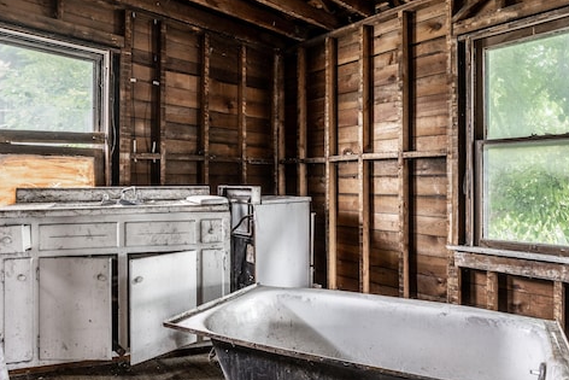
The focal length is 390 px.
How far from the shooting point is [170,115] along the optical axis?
3.33m

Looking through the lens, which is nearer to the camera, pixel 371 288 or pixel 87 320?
pixel 87 320

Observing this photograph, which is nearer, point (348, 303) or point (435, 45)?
point (348, 303)

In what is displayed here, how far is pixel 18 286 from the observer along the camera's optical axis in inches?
87.6

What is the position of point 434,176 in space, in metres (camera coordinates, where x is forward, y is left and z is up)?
(2.86, -1.13, 0.10)

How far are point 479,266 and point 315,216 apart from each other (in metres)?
1.56

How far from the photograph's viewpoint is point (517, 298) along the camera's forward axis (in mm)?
2467

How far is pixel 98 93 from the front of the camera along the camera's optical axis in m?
3.08

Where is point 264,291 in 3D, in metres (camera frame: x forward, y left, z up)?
(2.28, 0.10, -0.57)

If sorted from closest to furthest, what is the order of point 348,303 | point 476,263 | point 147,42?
point 348,303 → point 476,263 → point 147,42

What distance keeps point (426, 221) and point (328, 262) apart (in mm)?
1008

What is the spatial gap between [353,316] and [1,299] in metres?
1.82

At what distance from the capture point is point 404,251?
298 centimetres

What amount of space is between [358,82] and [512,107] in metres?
1.30

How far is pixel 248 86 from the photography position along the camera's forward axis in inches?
149

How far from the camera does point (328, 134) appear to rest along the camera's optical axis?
350 cm

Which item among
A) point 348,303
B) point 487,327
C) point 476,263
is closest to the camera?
point 487,327

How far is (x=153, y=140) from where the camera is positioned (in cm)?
327

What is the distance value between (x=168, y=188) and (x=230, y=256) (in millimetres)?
737

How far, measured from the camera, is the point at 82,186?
3.02 meters

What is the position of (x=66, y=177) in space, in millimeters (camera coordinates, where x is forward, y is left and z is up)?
(2947, 1512, 89)

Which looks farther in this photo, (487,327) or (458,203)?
(458,203)

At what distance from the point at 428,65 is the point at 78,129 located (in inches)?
103
